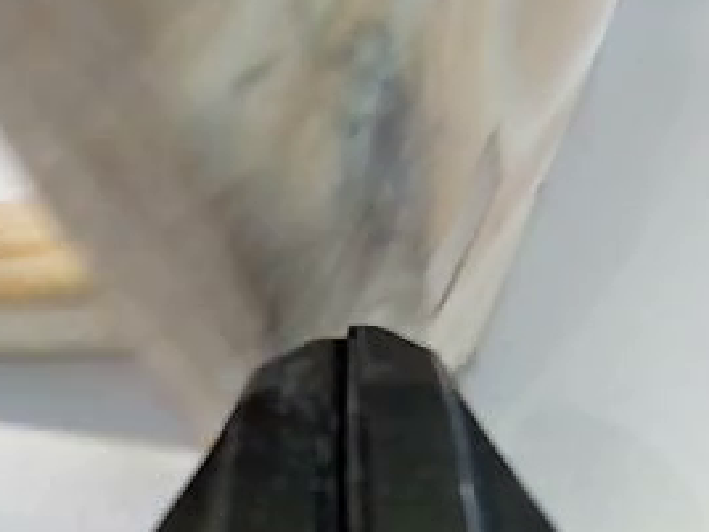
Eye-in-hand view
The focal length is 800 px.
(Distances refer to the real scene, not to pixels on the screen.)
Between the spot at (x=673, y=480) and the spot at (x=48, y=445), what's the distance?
About 0.133 metres
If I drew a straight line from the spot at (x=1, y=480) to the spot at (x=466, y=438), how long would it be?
About 0.146 metres
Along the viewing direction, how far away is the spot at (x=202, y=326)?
About 0.093 metres
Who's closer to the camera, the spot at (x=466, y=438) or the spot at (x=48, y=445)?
The spot at (x=466, y=438)
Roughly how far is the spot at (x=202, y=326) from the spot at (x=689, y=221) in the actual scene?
About 0.122 metres
